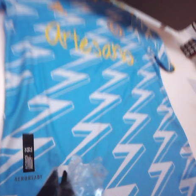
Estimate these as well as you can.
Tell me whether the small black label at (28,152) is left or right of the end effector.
left
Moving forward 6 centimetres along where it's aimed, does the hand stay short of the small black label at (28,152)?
yes
